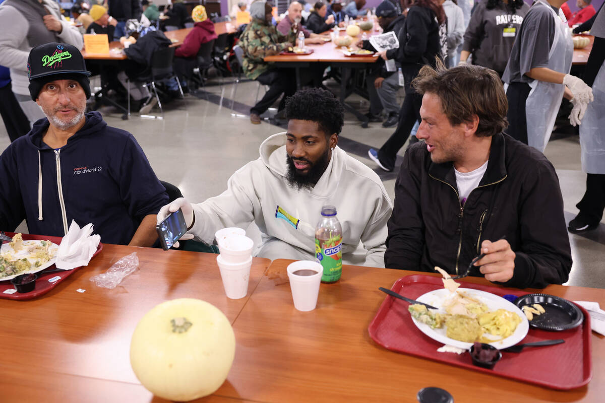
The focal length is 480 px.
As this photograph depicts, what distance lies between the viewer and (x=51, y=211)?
2.03 metres

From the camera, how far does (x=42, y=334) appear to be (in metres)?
1.26

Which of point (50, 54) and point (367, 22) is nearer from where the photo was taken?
point (50, 54)

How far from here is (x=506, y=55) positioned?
443 centimetres

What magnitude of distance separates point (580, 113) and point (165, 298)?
2.86 metres

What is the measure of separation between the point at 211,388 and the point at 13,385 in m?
0.47

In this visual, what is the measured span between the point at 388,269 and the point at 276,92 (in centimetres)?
516

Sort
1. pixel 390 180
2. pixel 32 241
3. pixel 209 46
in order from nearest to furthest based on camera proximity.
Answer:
pixel 32 241
pixel 390 180
pixel 209 46

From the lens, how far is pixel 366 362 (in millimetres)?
1144

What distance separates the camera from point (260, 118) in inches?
260

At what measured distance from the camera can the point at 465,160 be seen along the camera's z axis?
1730 mm

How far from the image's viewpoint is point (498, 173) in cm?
162

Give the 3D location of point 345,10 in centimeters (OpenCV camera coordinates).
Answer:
(96, -429, 1087)

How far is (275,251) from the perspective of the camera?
2059 millimetres

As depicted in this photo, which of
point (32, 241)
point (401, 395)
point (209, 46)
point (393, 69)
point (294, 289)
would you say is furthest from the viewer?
point (209, 46)

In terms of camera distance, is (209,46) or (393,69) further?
(209,46)

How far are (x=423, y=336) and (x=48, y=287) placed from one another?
109cm

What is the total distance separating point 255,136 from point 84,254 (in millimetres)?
4382

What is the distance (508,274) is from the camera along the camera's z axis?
4.43 ft

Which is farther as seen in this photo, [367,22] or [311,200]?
[367,22]

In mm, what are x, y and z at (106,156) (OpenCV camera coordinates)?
(-821, -189, 2027)

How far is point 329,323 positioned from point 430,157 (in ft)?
2.62

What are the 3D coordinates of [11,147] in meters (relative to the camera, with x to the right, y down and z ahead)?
(-1.20, -0.22, 2.00)
